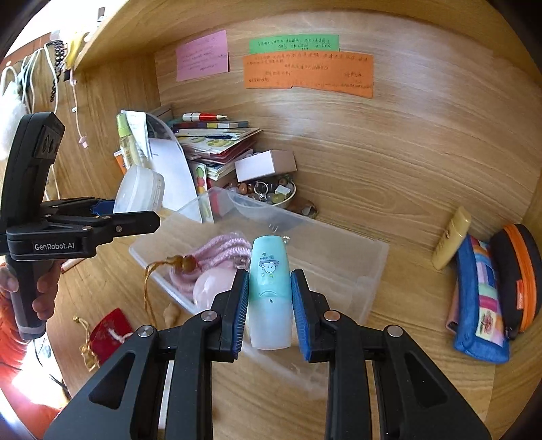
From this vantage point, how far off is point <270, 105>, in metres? Roughly 0.305 metres
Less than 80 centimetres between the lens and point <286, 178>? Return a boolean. True
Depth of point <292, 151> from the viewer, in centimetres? Roughly 33.6 centimetres
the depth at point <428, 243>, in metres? Roughly 0.284 metres
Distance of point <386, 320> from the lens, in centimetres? Roughly 20.6 centimetres
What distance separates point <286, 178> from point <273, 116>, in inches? Roughly 4.2 inches
